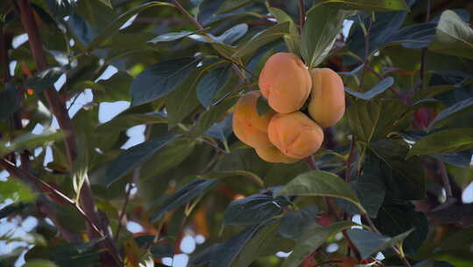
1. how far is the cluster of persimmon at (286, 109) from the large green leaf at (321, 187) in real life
10.6 centimetres.
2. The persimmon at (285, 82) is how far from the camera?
114.8 centimetres.
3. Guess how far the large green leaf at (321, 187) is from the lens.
112.6 centimetres.
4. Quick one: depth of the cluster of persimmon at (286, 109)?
117.5 centimetres.
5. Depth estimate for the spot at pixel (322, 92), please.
118.0 centimetres.
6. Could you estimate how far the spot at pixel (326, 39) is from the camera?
119.0 centimetres.
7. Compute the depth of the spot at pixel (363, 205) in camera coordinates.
121.5 centimetres.
